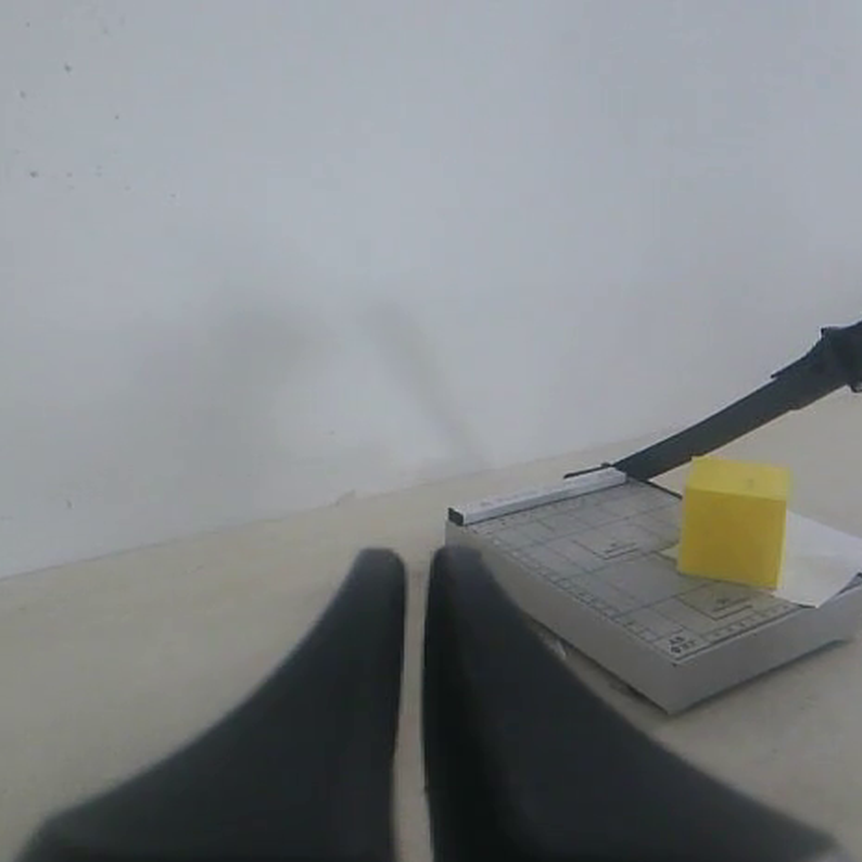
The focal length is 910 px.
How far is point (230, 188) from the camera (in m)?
0.69
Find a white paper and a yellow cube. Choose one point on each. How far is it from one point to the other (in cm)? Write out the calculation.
White paper: pixel (823, 557), depth ≈ 59.8 cm
Yellow cube: pixel (736, 499), depth ≈ 55.8 cm
Difference in the image plane ≈ 8.1 cm
Depth difference = 59.8 − 55.8 = 4.0 cm
Total distance = √(difference in the image plane² + depth difference²) = √(8.1² + 4.0²) = 9.0 cm
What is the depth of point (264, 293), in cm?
72.0
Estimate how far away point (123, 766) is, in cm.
47.4
